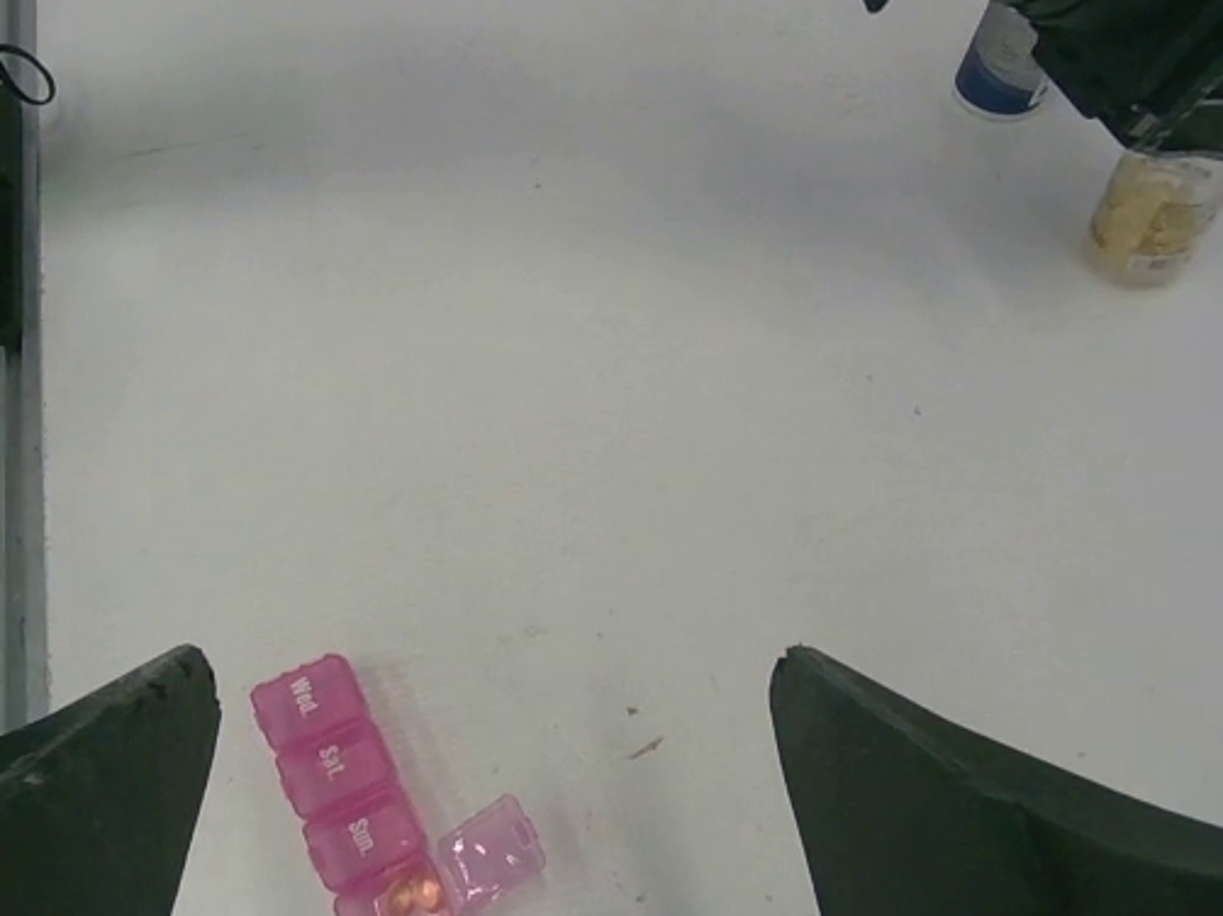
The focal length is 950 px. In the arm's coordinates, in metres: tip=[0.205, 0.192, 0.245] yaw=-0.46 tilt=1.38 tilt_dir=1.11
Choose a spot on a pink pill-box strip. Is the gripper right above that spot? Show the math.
Pink pill-box strip: pixel (400, 895)
Where the gripper would land: (506, 895)
Gap right in the image ≈ -0.036 m
Gap up in the image ≈ -0.003 m
Image right, in the arm's axes = (cos(yaw), sin(yaw)) = (cos(-0.46), sin(-0.46)) = (0.896, -0.444)
Image up, in the arm's axes = (-sin(yaw), cos(yaw)) = (0.444, 0.896)
Move = gap right · image right + gap up · image up = -0.036 · (0.896, -0.444) + (-0.003) · (0.444, 0.896) = (-0.034, 0.013) m
Goal = tip + move = (0.205, 0.192) + (-0.034, 0.013) = (0.171, 0.205) m
Length of the move = √((-0.034)² + 0.013²) = 0.036 m
Lined up (within 0.02 m)? 0.036 ≥ 0.02, so no
